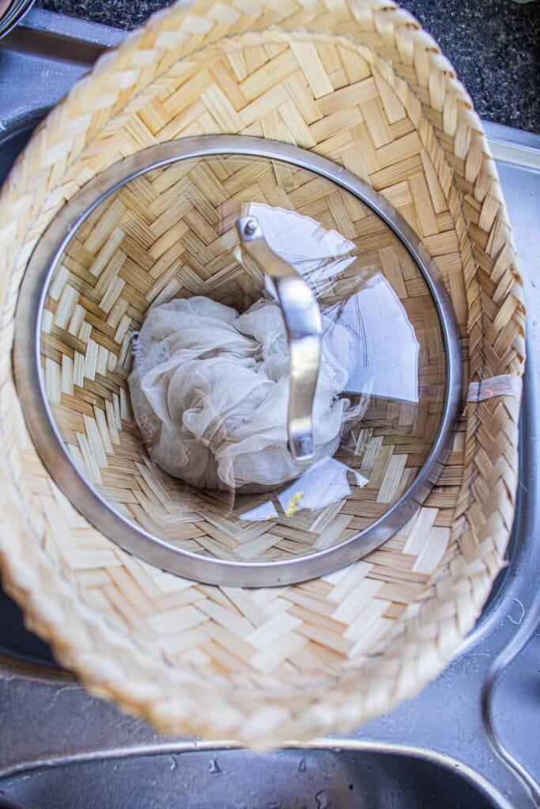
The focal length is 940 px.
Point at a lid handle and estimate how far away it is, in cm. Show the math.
Position in the image: (297, 334)
Opposite edges: (256, 217), (311, 458)
Size in pixels = √((311 − 256)² + (458 − 217)²) = 247 px
Real size ≈ 11.0 cm
Distance from the camera = focal length × real size / size in pixels = 940 × 11.0 / 247 = 41.9 cm
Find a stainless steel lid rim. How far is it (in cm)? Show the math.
Position in the image: (59, 449)
Opposite edges: (88, 183), (344, 562)
Size in pixels = √((344 − 88)² + (562 − 183)²) = 457 px
Real size ≈ 23.0 cm
Distance from the camera = focal length × real size / size in pixels = 940 × 23.0 / 457 = 47.3 cm
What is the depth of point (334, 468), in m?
0.530
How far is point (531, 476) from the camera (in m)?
0.601
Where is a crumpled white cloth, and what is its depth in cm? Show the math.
Position in the image: (231, 393)
Opposite edges: (130, 374), (353, 417)
Size in pixels = √((353 − 130)² + (417 − 374)²) = 227 px
Real size ≈ 13.0 cm
Distance from the camera = focal length × real size / size in pixels = 940 × 13.0 / 227 = 53.8 cm
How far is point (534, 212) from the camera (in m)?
0.648
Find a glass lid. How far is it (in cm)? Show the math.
Position in the image: (239, 359)
Opposite edges: (112, 168), (365, 550)
Size in pixels = √((365 − 112)² + (550 − 168)²) = 458 px
Real size ≈ 25.4 cm
Distance from the camera = focal length × real size / size in pixels = 940 × 25.4 / 458 = 52.1 cm
